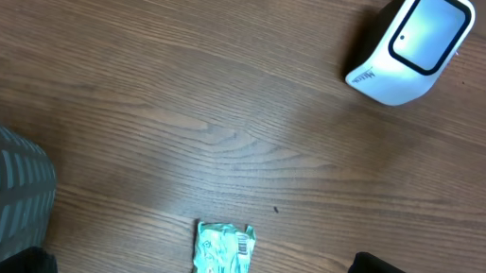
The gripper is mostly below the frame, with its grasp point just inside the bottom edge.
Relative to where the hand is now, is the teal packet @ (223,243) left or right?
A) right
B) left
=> A)
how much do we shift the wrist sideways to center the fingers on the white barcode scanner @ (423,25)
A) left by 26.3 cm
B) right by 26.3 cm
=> B)
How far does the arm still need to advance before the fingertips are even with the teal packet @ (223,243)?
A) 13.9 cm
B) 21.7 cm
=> B)
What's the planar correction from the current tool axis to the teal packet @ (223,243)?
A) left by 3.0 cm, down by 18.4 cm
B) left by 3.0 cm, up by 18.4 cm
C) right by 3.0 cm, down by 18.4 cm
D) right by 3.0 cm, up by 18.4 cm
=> C)
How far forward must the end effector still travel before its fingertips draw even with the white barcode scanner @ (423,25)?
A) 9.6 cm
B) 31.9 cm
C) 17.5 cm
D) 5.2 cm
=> B)
